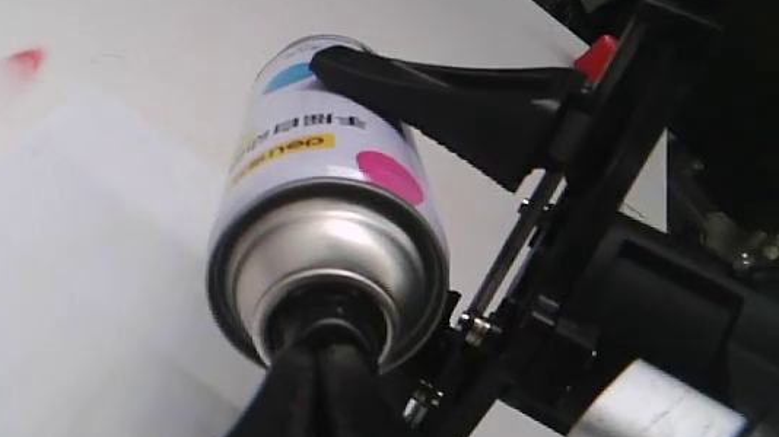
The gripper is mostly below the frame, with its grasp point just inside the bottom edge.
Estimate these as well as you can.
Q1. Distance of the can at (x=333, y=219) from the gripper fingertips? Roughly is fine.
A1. around 4 cm

